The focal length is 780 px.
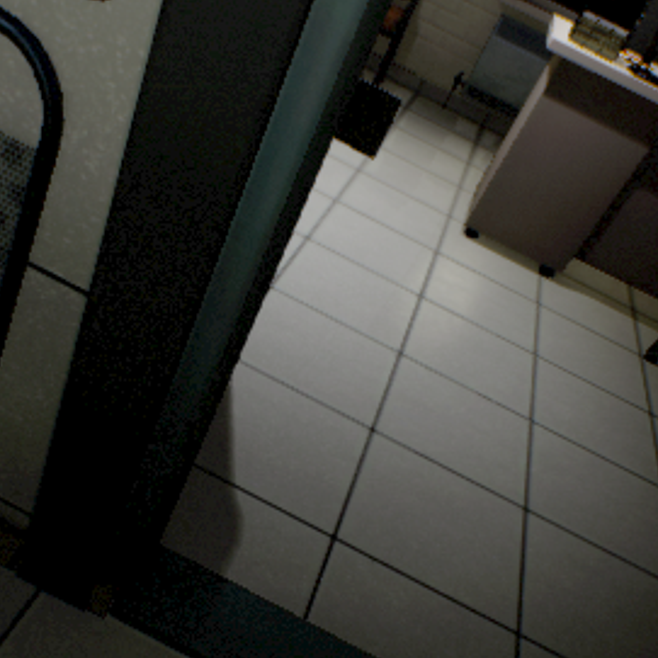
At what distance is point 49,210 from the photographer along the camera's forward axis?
107 centimetres

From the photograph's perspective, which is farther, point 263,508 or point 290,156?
point 263,508

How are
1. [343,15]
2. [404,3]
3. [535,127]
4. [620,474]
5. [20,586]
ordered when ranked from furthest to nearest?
[404,3], [535,127], [620,474], [20,586], [343,15]

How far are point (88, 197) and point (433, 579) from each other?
1.28m

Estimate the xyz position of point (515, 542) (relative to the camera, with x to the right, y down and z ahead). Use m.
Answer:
(0.51, 0.60, 2.13)

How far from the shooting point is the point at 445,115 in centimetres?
566

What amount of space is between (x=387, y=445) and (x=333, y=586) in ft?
2.01

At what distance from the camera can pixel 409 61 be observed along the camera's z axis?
576 centimetres

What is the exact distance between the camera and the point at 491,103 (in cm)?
562

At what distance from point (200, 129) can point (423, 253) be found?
265 centimetres

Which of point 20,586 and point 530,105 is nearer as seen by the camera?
point 20,586

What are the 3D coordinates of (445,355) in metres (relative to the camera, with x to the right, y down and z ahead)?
(0.40, 0.12, 2.85)

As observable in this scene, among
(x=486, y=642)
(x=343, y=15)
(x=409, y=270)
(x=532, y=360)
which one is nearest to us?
(x=343, y=15)

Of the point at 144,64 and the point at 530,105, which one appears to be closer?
the point at 144,64

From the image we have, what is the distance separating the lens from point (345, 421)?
89.2 inches

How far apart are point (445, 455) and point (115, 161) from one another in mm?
1573

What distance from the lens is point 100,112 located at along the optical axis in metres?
1.00

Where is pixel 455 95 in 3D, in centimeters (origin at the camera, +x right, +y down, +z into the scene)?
(82, -152, 577)

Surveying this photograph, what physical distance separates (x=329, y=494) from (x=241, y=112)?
4.06ft

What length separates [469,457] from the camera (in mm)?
2379

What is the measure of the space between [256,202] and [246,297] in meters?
0.13

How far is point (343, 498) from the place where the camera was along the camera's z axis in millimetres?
1977

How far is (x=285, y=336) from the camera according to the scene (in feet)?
8.24
